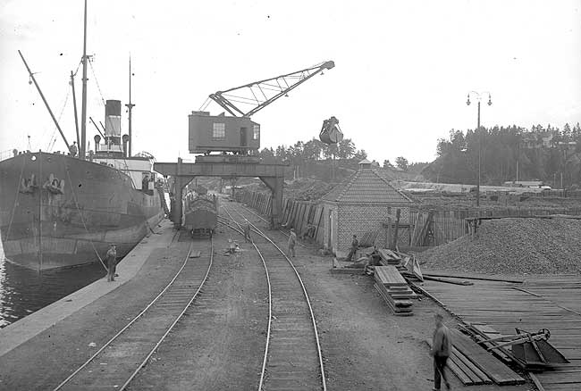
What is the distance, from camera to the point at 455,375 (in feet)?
30.4

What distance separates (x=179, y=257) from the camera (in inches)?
1020

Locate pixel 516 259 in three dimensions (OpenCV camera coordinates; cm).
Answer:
(826, 234, 1894)

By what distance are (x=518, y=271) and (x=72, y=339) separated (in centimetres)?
1480

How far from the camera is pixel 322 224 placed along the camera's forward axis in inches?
1190

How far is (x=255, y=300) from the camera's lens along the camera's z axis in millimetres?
15859

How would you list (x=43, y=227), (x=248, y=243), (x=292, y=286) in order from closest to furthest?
1. (x=292, y=286)
2. (x=43, y=227)
3. (x=248, y=243)

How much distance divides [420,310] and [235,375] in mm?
6706

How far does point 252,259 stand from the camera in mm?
24891

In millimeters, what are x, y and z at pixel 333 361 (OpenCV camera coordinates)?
(851, 3254, 10148)

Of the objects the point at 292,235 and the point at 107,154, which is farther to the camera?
the point at 107,154

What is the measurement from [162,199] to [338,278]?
38177 millimetres

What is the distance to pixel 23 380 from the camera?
9039 mm

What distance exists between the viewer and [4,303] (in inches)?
751

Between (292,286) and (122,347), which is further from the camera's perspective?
(292,286)

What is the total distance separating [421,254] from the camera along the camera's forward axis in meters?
22.2

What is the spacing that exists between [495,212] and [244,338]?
16.7 metres

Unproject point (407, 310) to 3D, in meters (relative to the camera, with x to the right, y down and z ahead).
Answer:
(3.13, 3.08, 13.87)

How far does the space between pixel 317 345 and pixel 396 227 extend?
12803mm

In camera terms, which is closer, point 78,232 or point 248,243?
point 78,232

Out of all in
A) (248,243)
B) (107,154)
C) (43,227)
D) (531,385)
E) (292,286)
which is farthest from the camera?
(107,154)

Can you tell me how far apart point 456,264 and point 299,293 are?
266 inches

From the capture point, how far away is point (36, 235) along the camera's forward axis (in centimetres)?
2319
